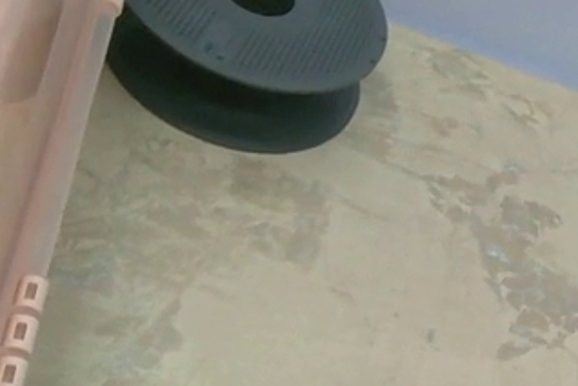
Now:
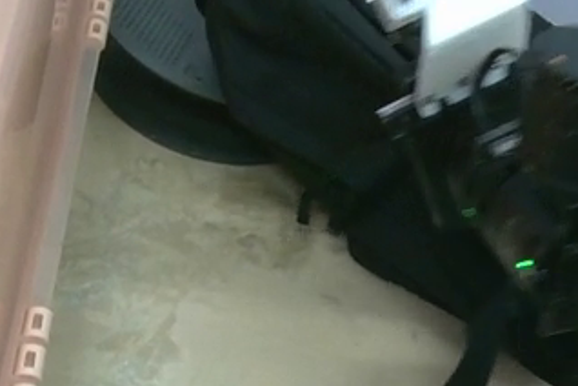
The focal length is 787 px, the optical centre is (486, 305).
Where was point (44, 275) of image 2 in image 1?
[41, 243]
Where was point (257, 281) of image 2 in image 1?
[267, 272]
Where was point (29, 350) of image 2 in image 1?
[21, 321]
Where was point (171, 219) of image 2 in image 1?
[180, 203]
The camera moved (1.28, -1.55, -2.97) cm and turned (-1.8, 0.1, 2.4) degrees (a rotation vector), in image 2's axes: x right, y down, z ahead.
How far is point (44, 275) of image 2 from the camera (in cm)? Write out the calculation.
Same point in image 1: (41, 243)
Lens distortion: small
With the camera's turn undone = (41, 243) rotated by (1.8, -0.1, -2.4) degrees = (35, 237)
Parallax in y = 237 - 275 = -38 px
Pixels from centre = 237 - 305 = -68 px
Depth = (focal length · move down - pixels from centre · move ahead) / parallax = (787 · (-1.55) - (-68) · (-2.97)) / (-38) = (-1219.85 - 201.96) / (-38) = -1421.81 / (-38) = 37.4 cm
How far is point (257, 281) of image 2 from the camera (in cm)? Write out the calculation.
Same point in image 1: (267, 272)
Lens distortion: small
With the camera's turn undone = (267, 272) rotated by (1.8, -0.1, -2.4) degrees = (263, 256)
Parallax in y = 256 - 281 = -25 px
Pixels from centre = 256 - 305 = -49 px
Depth = (focal length · move down - pixels from centre · move ahead) / parallax = (787 · (-1.55) - (-49) · (-2.97)) / (-25) = (-1219.85 - 145.53) / (-25) = -1365.38 / (-25) = 54.6 cm
